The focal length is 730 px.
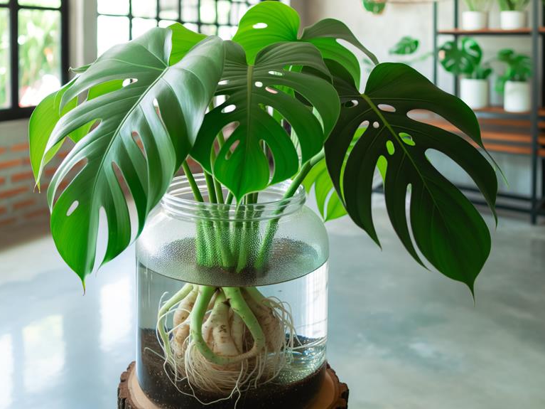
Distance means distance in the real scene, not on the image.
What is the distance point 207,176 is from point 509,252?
3.07m

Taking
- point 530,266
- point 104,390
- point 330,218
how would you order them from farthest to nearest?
point 530,266 → point 104,390 → point 330,218

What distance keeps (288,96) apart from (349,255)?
292 cm

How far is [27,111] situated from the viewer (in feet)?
14.1

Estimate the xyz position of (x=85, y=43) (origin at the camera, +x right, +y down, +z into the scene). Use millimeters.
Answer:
(-1157, -999, 4494)

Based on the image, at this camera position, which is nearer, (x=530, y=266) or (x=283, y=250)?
(x=283, y=250)

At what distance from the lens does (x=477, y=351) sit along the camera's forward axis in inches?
103

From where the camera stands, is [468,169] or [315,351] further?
[315,351]

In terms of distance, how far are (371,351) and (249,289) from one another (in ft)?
5.10

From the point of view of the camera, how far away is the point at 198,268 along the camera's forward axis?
3.48ft

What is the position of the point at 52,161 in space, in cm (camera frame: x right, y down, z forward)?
(-131, -26, 432)

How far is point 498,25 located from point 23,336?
3.96 meters

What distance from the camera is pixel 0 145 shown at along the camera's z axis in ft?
13.3

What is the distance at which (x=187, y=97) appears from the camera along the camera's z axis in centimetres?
84

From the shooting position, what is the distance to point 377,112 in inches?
40.8

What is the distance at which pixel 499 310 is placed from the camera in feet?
9.91

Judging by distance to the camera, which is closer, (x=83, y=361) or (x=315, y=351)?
(x=315, y=351)

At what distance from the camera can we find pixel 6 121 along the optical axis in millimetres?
4166

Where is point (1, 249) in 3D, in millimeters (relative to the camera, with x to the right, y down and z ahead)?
(-1410, 233, 3772)

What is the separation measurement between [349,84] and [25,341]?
196 centimetres

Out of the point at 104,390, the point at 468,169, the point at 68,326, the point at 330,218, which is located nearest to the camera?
the point at 468,169

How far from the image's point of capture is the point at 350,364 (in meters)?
2.49

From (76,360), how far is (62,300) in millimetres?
623
